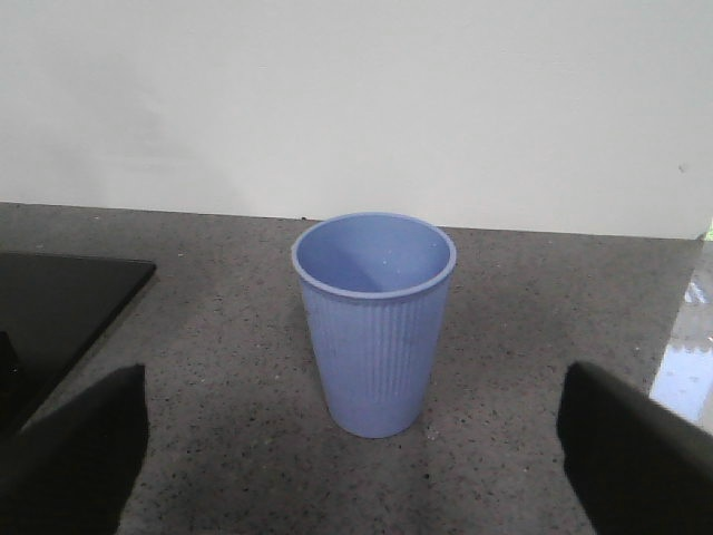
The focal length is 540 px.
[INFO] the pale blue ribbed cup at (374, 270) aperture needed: 3 inches
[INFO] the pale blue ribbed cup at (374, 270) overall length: 5 inches
